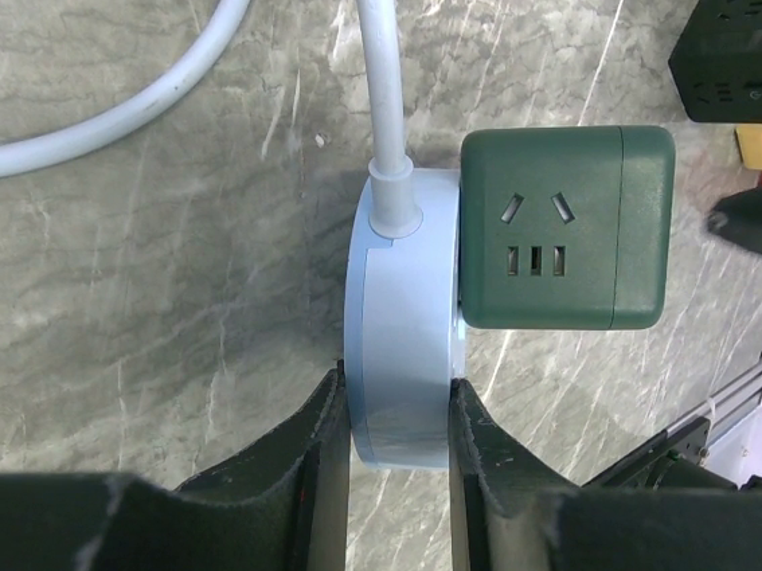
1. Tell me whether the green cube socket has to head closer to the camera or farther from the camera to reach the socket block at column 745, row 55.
farther
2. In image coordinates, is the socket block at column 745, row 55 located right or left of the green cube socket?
right
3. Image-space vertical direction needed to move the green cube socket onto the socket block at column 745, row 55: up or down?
up
